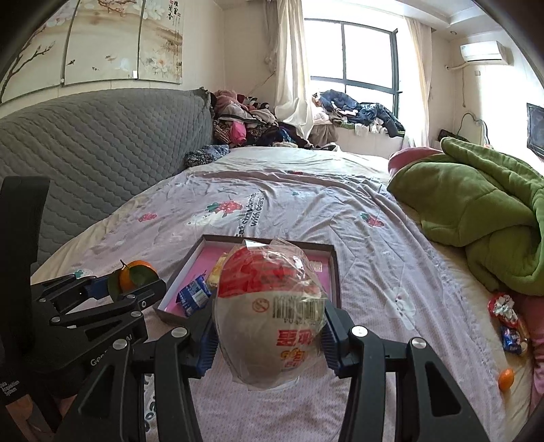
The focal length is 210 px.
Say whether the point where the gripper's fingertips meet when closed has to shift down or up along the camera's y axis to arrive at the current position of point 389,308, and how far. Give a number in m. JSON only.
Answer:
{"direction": "down", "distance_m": 0.086}

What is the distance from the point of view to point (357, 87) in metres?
2.38

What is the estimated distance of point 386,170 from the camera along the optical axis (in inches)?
42.42

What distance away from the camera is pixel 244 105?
185.8 cm

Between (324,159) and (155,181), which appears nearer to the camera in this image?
(155,181)

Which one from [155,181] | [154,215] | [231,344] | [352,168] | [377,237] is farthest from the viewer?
[352,168]

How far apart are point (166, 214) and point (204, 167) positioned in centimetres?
61.8

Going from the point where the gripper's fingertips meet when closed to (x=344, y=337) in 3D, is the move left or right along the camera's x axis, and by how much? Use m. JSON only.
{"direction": "right", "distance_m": 0.028}

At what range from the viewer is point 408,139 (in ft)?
7.01

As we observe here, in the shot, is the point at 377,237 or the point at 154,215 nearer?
the point at 377,237

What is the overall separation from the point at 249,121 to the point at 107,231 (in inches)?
63.99

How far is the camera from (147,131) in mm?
874

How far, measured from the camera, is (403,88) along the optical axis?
6.746 feet

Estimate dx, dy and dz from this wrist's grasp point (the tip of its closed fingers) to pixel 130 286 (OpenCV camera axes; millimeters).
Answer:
(-119, 5, 16)

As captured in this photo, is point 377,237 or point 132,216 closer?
point 377,237

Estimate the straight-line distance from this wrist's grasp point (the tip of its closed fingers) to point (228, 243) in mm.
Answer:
352

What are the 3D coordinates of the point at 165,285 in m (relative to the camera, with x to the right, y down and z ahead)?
(-0.094, 0.043, 0.167)

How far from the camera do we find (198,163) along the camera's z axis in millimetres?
1208

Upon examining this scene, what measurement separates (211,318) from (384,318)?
0.32 m

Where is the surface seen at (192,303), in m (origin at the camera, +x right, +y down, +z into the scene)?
(-0.125, 0.105, 0.308)

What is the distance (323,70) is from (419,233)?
10.534 feet

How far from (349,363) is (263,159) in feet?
4.13

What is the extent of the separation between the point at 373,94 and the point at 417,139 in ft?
3.55

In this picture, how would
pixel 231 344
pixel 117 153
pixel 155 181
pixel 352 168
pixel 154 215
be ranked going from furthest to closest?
pixel 352 168 > pixel 155 181 > pixel 117 153 > pixel 154 215 > pixel 231 344

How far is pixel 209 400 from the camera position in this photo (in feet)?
0.63

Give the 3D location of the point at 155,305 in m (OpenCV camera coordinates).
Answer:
(-0.194, 0.114, 0.302)

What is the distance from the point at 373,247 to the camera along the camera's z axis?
1.457 feet
